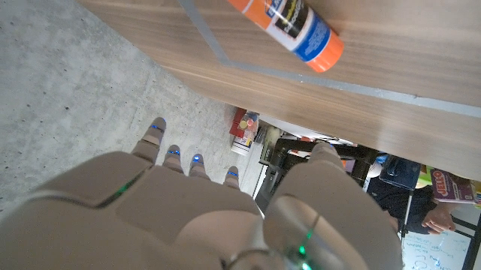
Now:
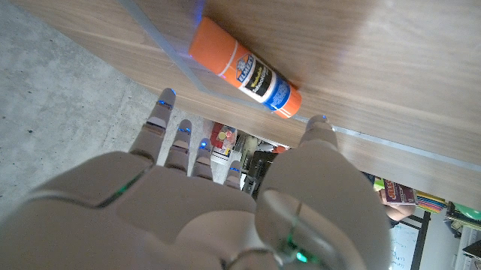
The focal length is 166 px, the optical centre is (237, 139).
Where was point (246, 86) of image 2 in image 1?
[276, 24]
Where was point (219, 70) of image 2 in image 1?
[243, 3]
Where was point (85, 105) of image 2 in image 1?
[113, 86]
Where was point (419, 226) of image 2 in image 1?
[472, 234]
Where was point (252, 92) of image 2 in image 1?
[284, 33]
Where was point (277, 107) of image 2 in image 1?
[312, 55]
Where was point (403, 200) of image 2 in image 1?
[457, 197]
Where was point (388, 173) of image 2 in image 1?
[442, 159]
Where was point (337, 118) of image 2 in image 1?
[385, 77]
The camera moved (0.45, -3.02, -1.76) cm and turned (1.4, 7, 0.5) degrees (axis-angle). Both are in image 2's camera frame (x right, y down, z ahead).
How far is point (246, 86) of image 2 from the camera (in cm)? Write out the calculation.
In image 1: (276, 24)
Lens distortion: small, but non-square pixels can throw off triangulation
Estimated depth: about 13.5 cm
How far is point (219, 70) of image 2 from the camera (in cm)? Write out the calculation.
In image 1: (243, 3)
Lens distortion: small, but non-square pixels can throw off triangulation
Estimated depth: about 12.5 cm
